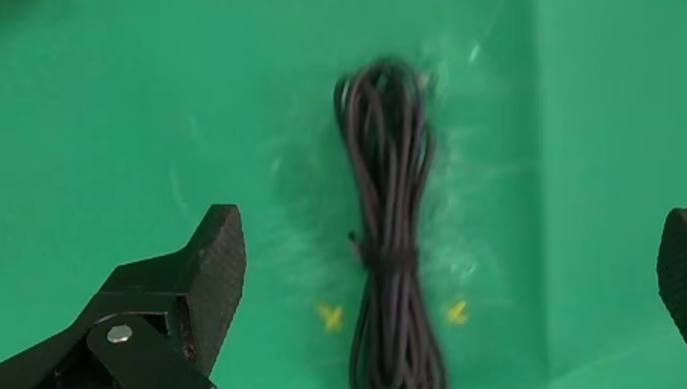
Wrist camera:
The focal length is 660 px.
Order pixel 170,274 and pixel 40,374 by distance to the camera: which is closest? pixel 40,374
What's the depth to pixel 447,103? ~0.312 metres
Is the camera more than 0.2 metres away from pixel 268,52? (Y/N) Y
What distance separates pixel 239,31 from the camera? ~0.324 metres
